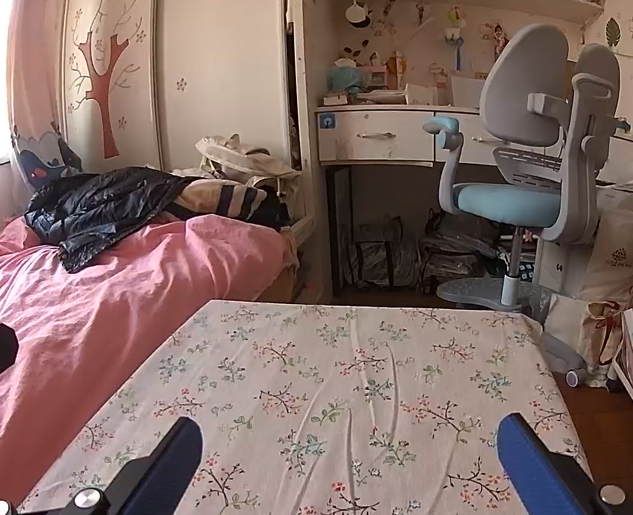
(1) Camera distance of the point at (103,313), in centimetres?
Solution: about 47.0 cm
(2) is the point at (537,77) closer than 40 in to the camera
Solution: yes
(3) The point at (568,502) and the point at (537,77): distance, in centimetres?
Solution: about 85.2 cm
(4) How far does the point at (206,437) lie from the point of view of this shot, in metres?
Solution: about 0.311 m
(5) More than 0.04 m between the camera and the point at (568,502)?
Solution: yes
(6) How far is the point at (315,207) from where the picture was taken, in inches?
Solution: about 52.5 in
